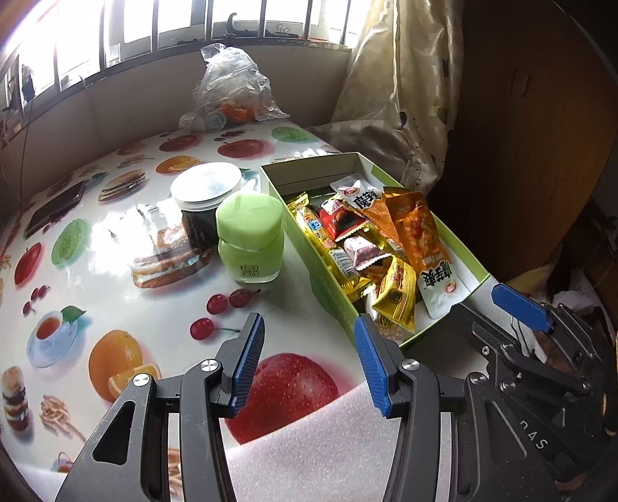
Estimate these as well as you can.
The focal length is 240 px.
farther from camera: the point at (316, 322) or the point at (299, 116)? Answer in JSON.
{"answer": "point at (299, 116)"}
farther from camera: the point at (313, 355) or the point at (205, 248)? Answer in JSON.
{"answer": "point at (205, 248)"}
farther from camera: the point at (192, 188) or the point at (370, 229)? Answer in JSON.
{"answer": "point at (370, 229)"}
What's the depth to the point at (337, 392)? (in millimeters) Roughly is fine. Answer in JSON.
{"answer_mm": 152}
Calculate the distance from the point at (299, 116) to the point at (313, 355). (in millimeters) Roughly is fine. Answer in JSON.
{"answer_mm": 699}
